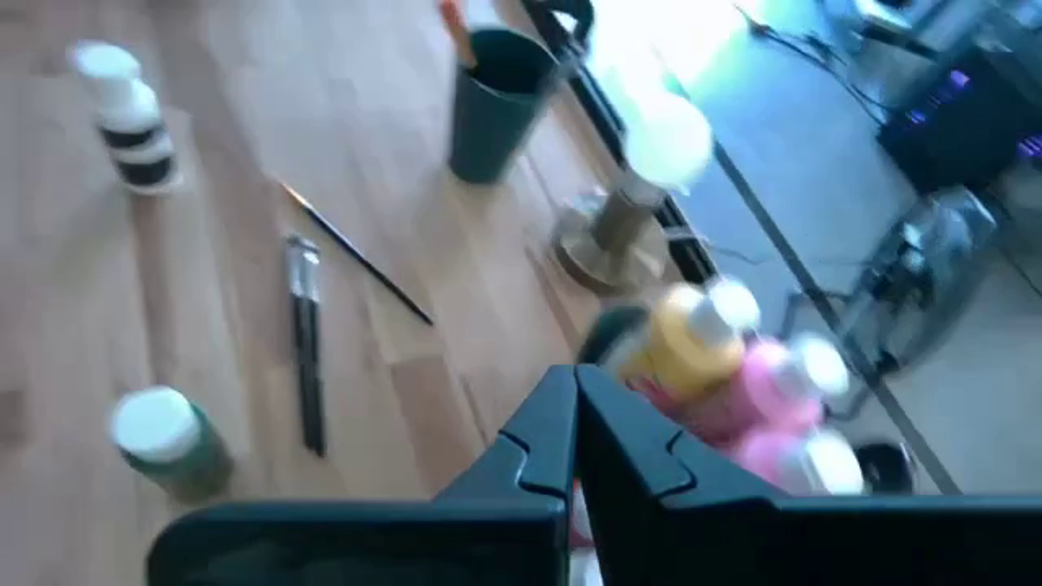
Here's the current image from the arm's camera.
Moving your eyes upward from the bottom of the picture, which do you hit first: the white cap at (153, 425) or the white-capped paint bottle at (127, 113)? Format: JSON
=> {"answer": "the white cap"}
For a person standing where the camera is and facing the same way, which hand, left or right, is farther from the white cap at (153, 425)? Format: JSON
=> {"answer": "right"}
